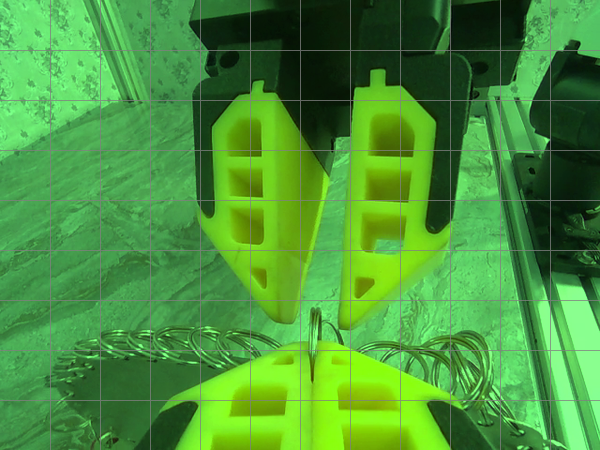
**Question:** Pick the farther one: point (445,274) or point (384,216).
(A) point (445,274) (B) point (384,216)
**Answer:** A

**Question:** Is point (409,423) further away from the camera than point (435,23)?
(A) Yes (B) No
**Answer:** B

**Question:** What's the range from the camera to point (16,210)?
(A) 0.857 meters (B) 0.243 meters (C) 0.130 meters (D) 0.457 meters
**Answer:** D

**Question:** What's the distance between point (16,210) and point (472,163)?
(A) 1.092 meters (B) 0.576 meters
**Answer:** B

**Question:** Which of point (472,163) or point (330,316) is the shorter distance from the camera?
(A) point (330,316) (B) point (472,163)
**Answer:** A

